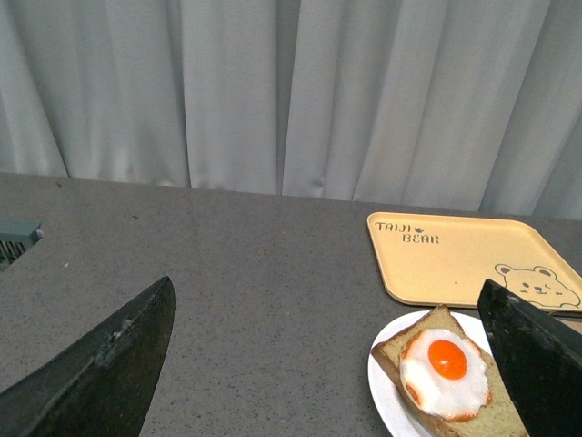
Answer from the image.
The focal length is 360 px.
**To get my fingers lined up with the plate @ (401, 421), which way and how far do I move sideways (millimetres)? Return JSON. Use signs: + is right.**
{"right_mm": 95}

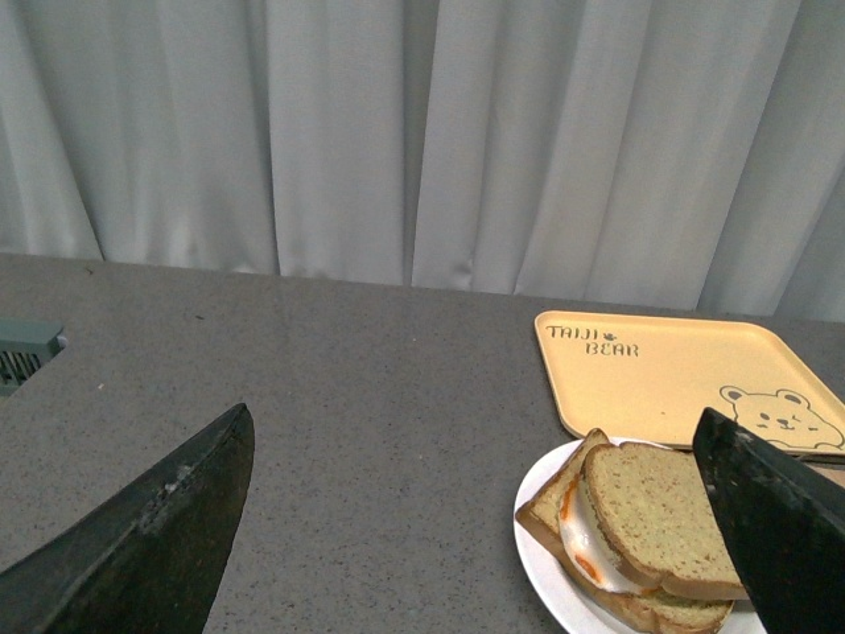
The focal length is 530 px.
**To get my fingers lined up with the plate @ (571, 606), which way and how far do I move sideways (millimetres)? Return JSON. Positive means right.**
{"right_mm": 86}

